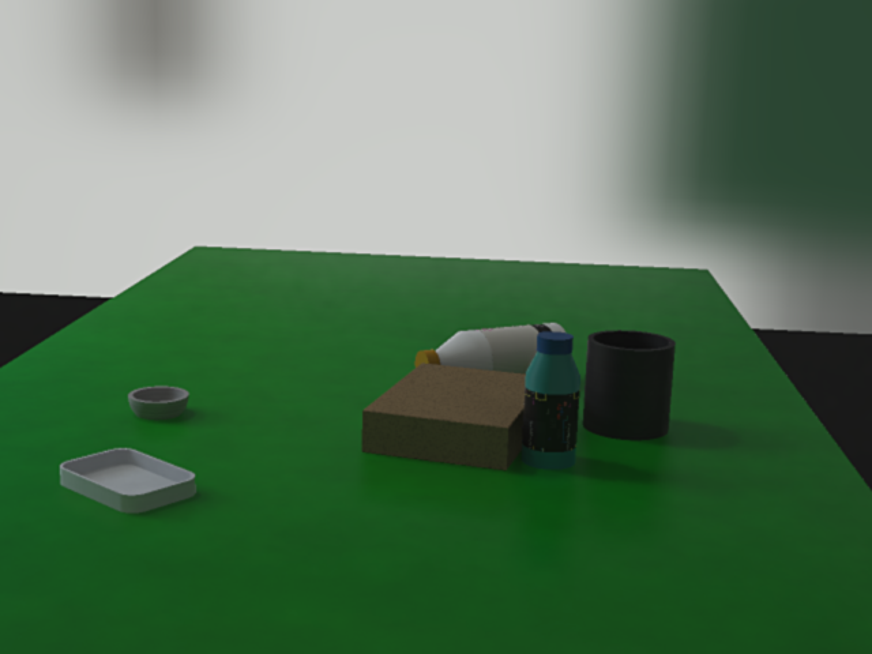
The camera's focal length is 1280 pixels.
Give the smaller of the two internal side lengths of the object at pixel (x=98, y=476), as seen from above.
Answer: roughly 6.3 centimeters
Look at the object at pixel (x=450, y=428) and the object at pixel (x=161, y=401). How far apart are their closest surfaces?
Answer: roughly 18.4 centimeters
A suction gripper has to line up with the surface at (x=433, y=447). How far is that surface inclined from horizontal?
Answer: roughly 90°
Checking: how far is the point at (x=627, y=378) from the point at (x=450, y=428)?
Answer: roughly 17.9 centimeters
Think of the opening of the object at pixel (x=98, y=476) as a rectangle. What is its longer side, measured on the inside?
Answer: roughly 9.6 centimeters
